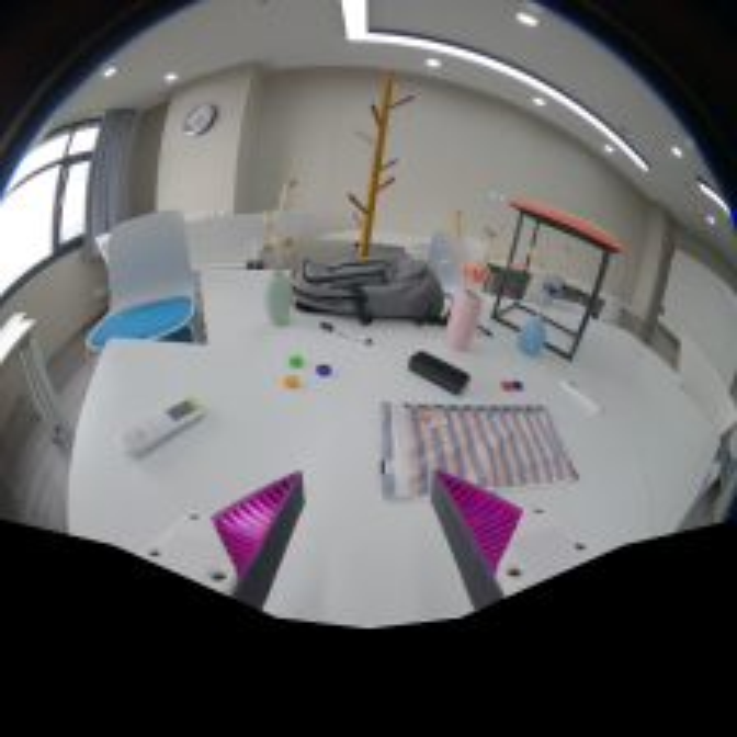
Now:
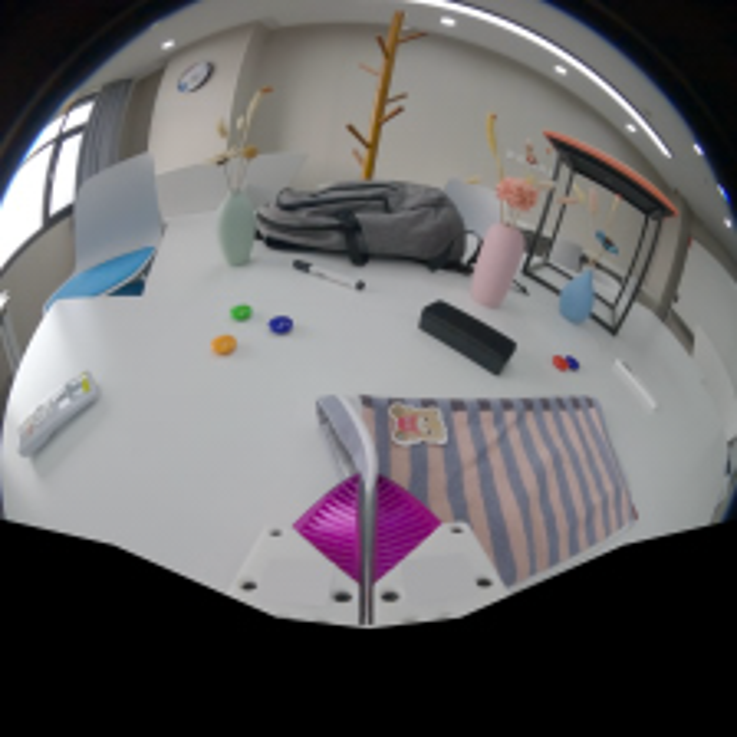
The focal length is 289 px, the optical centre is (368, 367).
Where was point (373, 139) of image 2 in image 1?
[370, 205]
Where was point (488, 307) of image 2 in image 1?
[457, 351]
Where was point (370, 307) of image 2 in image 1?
[376, 357]
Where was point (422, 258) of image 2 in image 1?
[412, 316]
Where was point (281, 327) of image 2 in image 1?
[324, 371]
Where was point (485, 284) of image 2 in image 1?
[454, 335]
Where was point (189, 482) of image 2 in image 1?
[289, 453]
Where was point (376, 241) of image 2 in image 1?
[378, 307]
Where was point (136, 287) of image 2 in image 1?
[185, 334]
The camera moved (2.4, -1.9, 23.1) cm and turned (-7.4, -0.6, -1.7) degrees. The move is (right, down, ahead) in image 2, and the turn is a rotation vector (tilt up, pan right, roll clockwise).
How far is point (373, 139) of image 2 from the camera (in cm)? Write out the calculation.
Same point in image 1: (370, 205)
Lens distortion: too large to triangulate
Estimated depth ≈ 81.8 cm
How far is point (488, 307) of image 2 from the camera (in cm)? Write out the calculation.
Same point in image 1: (457, 351)
Lens distortion: too large to triangulate
Estimated depth ≈ 49.0 cm
